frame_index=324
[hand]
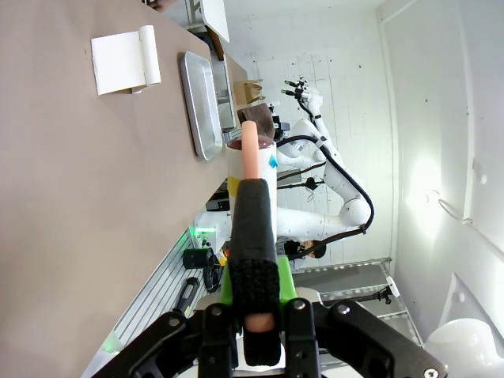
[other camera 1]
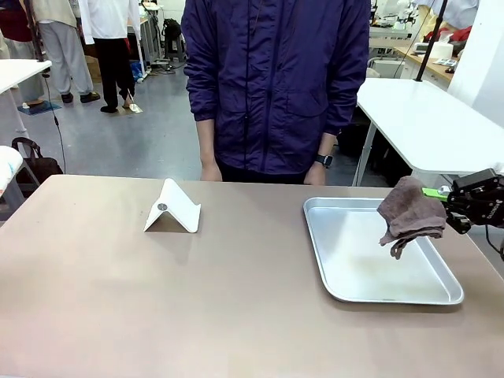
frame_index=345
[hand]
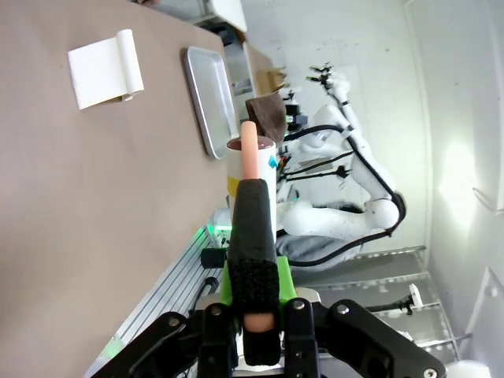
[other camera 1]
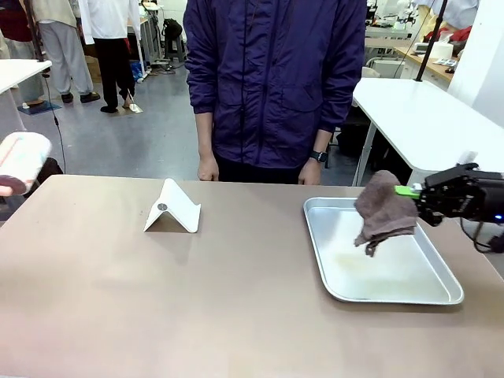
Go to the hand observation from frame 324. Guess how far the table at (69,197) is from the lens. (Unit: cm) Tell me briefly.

Measured from the camera, the table at (69,197) is 34 cm away.

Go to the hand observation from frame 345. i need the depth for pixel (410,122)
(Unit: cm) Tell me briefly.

From the lens, pixel (410,122) is about 358 cm away.

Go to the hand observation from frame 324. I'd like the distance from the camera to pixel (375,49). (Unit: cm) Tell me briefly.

Along the camera's viewing axis, pixel (375,49) is 357 cm out.

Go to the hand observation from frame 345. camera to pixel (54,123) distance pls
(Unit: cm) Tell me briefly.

Pixel (54,123) lies at roughly 33 cm from the camera.

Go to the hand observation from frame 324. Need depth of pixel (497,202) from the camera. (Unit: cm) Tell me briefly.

Seen from the camera, pixel (497,202) lies at a depth of 157 cm.

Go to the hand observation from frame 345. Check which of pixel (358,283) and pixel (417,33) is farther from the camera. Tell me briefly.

Of pixel (358,283) and pixel (417,33), the one with the larger depth is pixel (358,283).

